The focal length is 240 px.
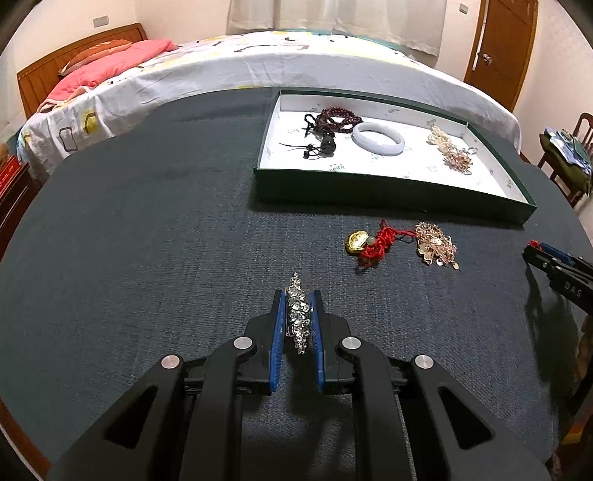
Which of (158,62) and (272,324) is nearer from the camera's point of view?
(272,324)

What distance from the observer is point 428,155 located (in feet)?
0.853

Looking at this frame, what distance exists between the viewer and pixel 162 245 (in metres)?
0.165

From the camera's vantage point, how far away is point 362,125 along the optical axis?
27.4 centimetres

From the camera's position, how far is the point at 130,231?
6.83 inches

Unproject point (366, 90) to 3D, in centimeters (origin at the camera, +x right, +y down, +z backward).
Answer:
(16.2, -34.9, -44.9)

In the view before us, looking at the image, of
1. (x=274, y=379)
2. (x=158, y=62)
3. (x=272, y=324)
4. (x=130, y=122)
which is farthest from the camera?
(x=158, y=62)

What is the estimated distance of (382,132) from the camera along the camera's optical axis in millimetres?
281

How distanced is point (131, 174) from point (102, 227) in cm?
8.4

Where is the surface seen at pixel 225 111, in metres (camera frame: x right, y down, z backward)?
(-0.118, -0.214, -0.335)

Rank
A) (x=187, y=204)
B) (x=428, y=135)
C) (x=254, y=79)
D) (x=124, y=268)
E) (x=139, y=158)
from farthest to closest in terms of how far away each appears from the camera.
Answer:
(x=254, y=79) > (x=428, y=135) > (x=139, y=158) > (x=187, y=204) > (x=124, y=268)

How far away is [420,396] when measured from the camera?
0.161ft

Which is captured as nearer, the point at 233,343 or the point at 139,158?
the point at 233,343

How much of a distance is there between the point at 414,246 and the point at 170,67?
665 mm

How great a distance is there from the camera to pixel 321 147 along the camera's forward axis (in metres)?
0.234

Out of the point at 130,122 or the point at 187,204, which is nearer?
the point at 187,204

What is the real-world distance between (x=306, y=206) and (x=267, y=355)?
0.140m

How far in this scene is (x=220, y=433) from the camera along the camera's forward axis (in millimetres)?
38

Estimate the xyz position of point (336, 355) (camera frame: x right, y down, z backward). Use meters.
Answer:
(0.014, 0.039, -0.072)

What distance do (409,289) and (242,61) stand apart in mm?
569

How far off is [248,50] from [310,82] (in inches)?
9.32

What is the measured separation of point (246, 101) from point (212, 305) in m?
0.380

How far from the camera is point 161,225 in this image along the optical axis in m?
0.177
